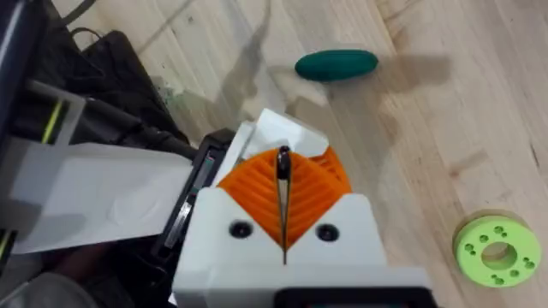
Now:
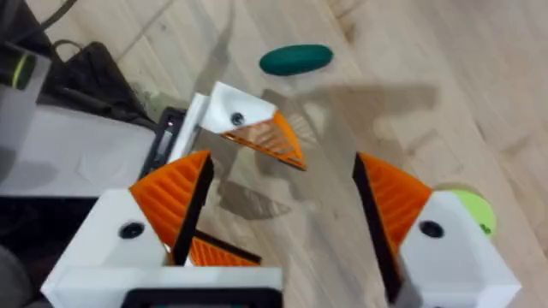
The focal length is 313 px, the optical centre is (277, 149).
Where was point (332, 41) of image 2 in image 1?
[378, 46]
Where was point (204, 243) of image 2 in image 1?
hidden
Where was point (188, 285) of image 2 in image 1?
on the gripper
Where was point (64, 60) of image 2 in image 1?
[81, 49]
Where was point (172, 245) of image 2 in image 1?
on the gripper
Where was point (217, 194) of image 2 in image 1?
hidden
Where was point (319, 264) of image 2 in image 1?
hidden
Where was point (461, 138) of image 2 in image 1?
[511, 162]
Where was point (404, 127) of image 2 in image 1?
[449, 146]
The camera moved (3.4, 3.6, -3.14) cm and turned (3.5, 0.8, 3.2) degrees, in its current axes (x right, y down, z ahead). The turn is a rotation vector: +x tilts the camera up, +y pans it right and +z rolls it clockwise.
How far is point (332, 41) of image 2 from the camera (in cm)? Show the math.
Same point in image 1: (378, 46)
Lens distortion: small
With the camera's turn undone = (378, 46) rotated by (-3.5, -0.8, -3.2) degrees = (366, 62)
Shift in x = 366 - 332 = 34 px
Pixels from centre = 366 - 277 = 89 px
Depth = (focal length × move right - pixels from centre × move ahead) / shift = (313 × 3.4 - 89 × (-3.14)) / 34 = (1064.2 - (-279.46)) / 34 = 1343.66 / 34 = 39.5 cm
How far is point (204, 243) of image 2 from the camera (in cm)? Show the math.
Same point in image 1: hidden, so can't triangulate
Estimated depth ≈ 27.2 cm
